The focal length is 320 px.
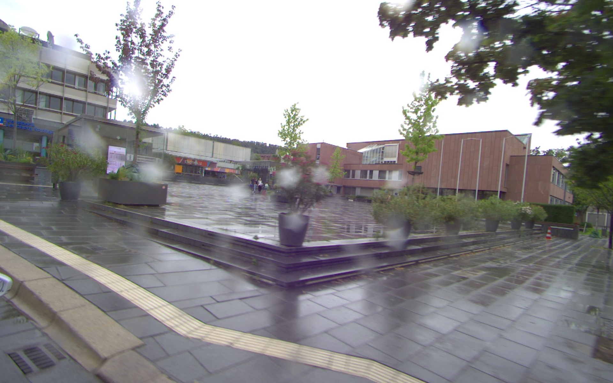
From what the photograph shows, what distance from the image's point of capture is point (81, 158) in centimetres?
973

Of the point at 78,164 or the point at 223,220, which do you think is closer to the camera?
the point at 223,220

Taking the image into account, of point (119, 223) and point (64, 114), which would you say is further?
point (64, 114)

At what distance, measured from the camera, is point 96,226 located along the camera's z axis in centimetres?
732

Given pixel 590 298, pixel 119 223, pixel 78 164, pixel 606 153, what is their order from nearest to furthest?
1. pixel 606 153
2. pixel 590 298
3. pixel 119 223
4. pixel 78 164

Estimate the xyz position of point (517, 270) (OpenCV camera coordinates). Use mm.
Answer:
(5341, 1722, 8027)

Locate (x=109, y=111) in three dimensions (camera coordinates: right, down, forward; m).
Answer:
(-29.93, -12.79, 47.50)

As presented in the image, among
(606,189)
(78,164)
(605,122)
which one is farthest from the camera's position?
(78,164)

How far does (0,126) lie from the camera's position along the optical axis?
112 feet

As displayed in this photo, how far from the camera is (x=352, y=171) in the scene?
65.4 meters

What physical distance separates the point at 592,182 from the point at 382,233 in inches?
220

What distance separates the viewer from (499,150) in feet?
118

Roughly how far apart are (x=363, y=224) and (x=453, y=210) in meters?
3.48

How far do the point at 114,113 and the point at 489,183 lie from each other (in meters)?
51.3

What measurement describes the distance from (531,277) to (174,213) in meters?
9.45

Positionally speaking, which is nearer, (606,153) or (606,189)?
(606,153)

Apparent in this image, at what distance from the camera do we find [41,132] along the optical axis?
3667 cm

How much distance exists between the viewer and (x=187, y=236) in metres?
6.75

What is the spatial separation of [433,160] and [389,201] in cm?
3533

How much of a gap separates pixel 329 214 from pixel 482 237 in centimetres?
687

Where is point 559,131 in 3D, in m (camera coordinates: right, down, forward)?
(2.65, -0.70, 3.32)

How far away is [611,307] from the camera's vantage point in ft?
17.8

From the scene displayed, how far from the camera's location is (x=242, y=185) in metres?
48.6
